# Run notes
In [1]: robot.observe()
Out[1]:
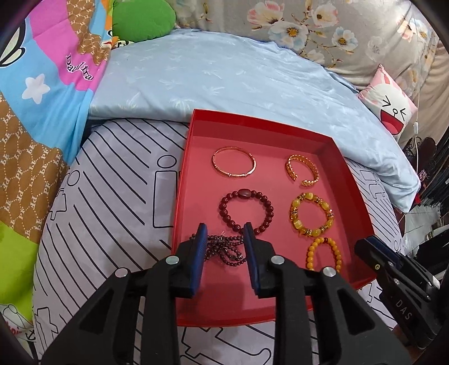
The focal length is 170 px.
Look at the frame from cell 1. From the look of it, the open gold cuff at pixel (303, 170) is 10.2 inches from the camera.
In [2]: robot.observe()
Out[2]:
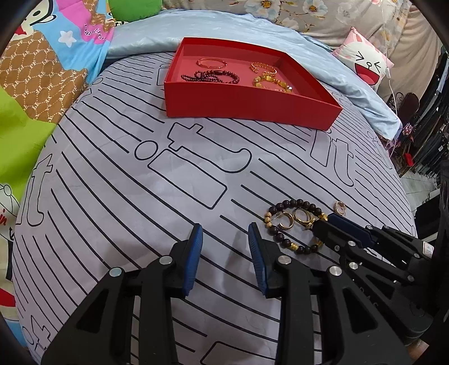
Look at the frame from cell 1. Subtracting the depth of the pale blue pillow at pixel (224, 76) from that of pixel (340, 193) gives -4.1 inches.
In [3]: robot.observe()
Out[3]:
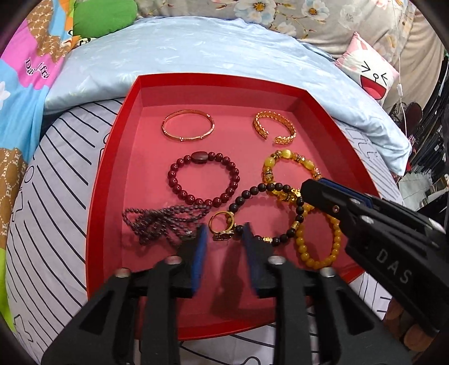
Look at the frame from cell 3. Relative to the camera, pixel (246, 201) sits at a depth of 6.0 inches.
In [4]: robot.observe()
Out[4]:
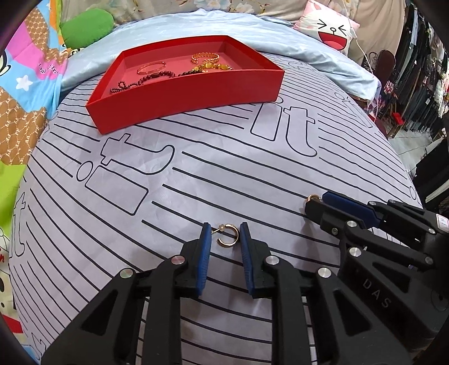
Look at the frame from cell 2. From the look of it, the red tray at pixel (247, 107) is 7.5 inches from the camera.
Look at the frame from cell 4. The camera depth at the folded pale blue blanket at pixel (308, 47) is 15.1 inches.
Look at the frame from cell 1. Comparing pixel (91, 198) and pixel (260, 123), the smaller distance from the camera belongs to pixel (91, 198).
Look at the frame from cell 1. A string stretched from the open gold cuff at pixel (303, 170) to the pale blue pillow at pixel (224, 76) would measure 10.3 inches.
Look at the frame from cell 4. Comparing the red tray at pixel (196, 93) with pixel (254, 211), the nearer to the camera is pixel (254, 211).
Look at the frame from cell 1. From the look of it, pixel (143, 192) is 7.4 inches from the camera.
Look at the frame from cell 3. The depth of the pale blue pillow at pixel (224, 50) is 11.4 inches.
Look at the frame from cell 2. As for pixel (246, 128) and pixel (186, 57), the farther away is pixel (186, 57).
